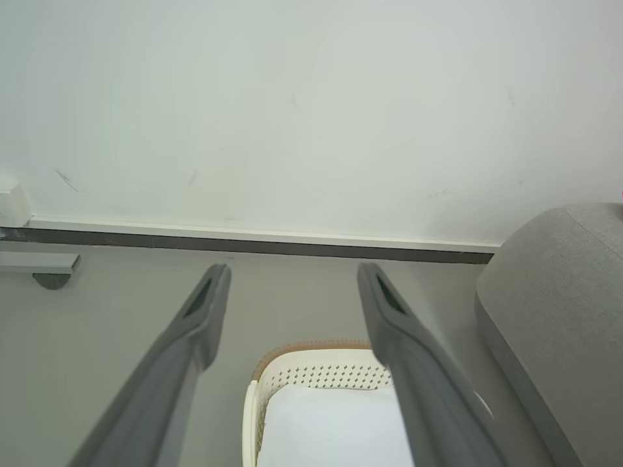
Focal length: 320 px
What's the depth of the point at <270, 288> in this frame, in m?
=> 0.716 m
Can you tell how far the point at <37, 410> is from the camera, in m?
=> 0.431 m
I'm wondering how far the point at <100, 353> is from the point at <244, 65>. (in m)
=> 0.571 m
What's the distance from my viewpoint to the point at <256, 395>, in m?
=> 0.377 m
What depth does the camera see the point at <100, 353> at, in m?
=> 0.523 m
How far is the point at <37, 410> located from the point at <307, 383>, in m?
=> 0.421 m
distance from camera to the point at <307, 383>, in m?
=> 0.485 m
